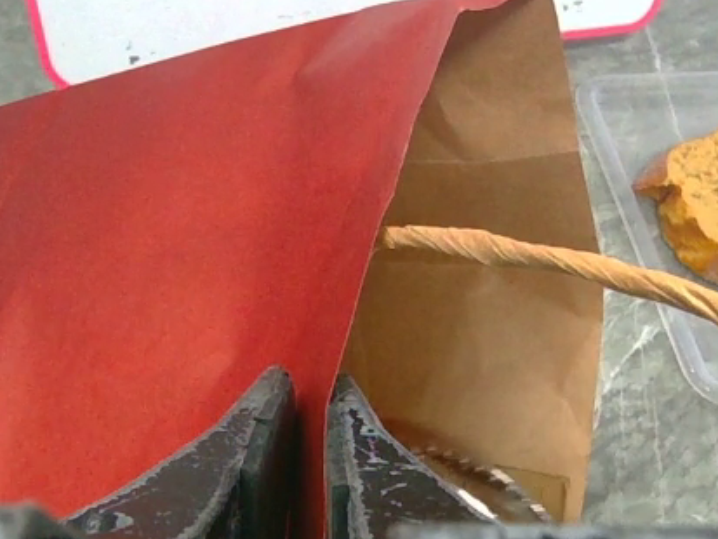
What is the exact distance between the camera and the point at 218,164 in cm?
19.0

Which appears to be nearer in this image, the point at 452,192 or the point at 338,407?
the point at 338,407

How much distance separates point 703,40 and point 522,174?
452mm

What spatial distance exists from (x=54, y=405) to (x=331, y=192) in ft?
0.262

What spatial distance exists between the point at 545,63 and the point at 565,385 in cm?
10.6

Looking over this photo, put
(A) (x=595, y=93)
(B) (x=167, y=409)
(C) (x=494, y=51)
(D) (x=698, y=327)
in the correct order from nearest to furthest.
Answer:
(B) (x=167, y=409) → (C) (x=494, y=51) → (D) (x=698, y=327) → (A) (x=595, y=93)

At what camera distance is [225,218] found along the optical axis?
0.178 m

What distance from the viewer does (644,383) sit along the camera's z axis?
0.427m

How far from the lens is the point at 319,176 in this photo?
6.68 inches

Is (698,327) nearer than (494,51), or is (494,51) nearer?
(494,51)

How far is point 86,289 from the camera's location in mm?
186

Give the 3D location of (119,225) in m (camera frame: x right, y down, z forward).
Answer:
(-0.063, -0.011, 0.194)

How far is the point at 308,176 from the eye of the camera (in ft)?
0.563

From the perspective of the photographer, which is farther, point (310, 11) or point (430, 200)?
point (310, 11)

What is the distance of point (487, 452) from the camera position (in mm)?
253

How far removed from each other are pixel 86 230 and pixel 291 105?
65mm

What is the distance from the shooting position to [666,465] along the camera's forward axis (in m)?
0.402

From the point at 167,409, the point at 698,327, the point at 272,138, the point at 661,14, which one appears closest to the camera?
the point at 167,409

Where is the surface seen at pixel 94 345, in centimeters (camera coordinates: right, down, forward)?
(-6.2, 1.8, 17.4)

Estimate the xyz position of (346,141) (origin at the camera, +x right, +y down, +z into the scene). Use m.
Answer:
(-0.003, -0.029, 0.171)

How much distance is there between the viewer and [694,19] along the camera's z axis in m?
0.602

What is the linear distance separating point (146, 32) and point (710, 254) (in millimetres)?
363

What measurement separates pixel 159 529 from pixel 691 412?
0.409 meters
